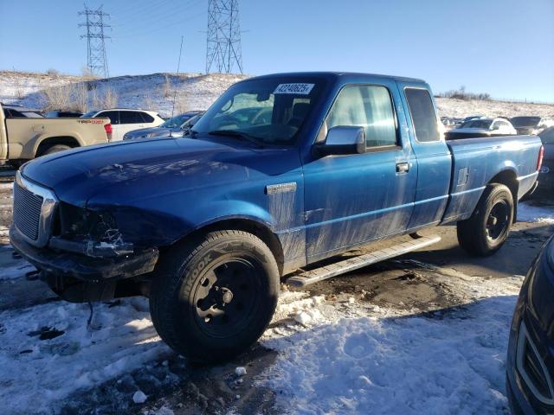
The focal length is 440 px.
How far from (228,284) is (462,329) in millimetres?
1854

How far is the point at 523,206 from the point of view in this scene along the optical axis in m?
8.23

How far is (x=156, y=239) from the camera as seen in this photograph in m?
2.51

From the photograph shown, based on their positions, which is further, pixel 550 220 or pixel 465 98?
pixel 465 98

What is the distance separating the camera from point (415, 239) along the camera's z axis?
4.61m

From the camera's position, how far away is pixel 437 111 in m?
4.54

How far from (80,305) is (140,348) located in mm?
895

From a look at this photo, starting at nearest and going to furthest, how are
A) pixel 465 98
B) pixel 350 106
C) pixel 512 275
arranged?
pixel 350 106, pixel 512 275, pixel 465 98

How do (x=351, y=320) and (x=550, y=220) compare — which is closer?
(x=351, y=320)

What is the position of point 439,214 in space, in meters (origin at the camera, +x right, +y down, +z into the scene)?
(1.64, 0.07, 4.45)

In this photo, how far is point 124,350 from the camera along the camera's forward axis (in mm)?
2973

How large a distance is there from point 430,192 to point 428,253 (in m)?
1.47

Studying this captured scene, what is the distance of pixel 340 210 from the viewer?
3434 mm

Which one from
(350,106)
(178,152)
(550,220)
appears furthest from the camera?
(550,220)

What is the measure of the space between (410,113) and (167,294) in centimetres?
283

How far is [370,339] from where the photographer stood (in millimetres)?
3113

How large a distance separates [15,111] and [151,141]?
995 centimetres

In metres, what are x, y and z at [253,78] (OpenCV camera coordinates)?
(-0.22, -1.20, 4.08)

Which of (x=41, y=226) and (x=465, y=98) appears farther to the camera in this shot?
(x=465, y=98)

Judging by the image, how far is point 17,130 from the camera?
9.53 m

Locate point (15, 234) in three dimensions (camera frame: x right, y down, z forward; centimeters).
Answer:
(-177, 18, 298)

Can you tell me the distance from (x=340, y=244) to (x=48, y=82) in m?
43.8

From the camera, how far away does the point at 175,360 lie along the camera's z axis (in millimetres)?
2910
